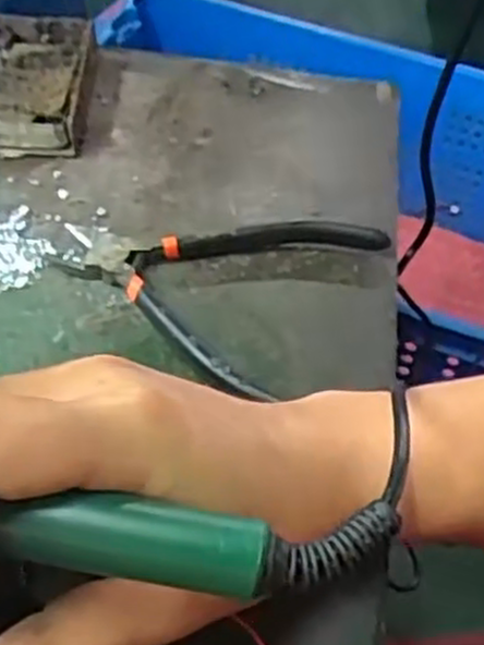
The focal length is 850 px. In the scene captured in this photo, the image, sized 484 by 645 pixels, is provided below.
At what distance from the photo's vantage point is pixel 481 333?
0.67 metres

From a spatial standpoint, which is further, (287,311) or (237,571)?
(287,311)

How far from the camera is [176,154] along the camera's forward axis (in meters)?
0.48

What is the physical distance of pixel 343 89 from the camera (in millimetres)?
551

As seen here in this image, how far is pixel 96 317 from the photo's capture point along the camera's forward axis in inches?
15.27

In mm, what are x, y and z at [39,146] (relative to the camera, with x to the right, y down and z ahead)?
(-106, -91, 468)

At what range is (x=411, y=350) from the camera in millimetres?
717

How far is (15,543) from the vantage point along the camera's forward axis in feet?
0.68

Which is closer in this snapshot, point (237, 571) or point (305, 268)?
point (237, 571)

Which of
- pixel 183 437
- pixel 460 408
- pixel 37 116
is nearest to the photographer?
pixel 183 437

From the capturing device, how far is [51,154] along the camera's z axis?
1.545ft

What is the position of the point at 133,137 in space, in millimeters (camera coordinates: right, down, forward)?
(-59, -99, 485)

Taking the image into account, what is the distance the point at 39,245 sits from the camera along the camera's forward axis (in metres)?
0.42

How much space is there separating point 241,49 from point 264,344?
75.5 centimetres

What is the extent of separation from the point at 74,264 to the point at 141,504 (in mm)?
217

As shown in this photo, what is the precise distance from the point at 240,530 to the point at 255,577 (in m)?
0.01

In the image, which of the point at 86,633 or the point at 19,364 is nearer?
the point at 86,633

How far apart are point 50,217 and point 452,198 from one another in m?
0.71

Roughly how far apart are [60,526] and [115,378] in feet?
0.15

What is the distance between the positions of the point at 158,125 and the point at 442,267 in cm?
60.5

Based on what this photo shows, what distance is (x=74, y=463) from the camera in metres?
0.20

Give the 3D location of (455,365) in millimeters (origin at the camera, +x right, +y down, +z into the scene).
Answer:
(178, 37, 711)

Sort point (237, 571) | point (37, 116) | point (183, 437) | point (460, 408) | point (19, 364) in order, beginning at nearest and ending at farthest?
point (237, 571)
point (183, 437)
point (460, 408)
point (19, 364)
point (37, 116)
